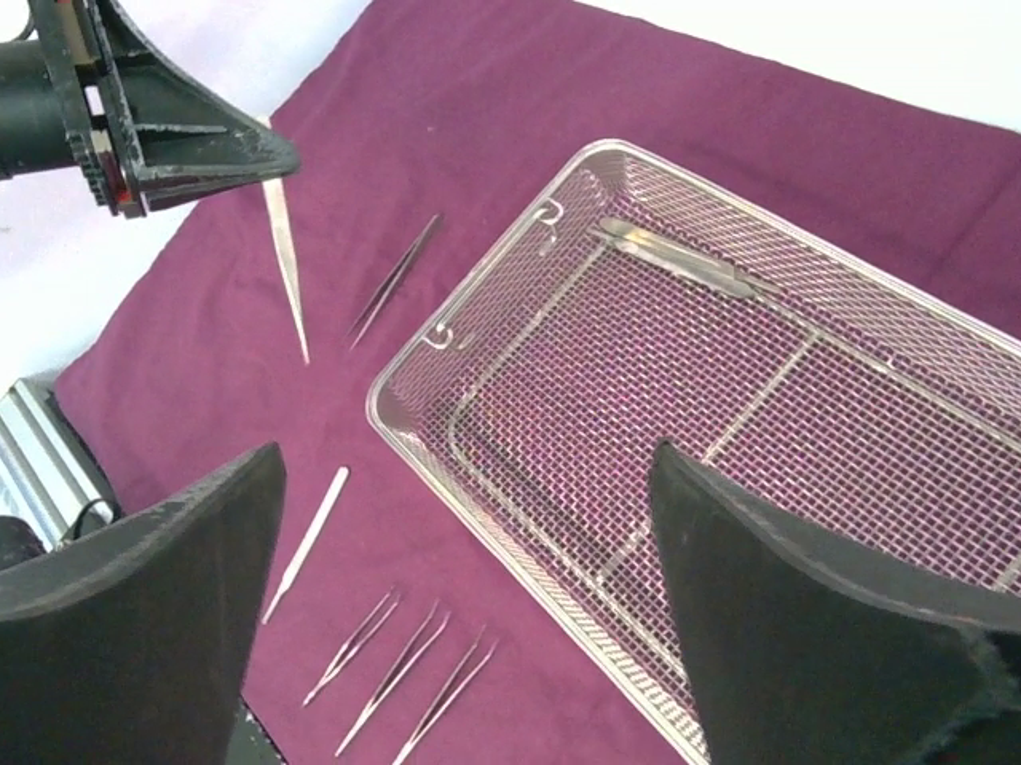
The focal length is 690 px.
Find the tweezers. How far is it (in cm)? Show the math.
Location: (378, 614)
Endpoints: (302, 705), (398, 592)
Apparent size = sqrt((398 - 302)^2 + (705 - 592)^2) = 148 px
Actual size ≈ 10.0 cm
Distance from the camera = focal length * actual size / apparent size = 690 * 10.0 / 148 = 46.6 cm
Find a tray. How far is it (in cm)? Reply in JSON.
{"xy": [914, 431], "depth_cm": 38.3}
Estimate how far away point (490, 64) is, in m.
0.617
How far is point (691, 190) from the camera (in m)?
0.430
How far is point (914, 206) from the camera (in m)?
0.429
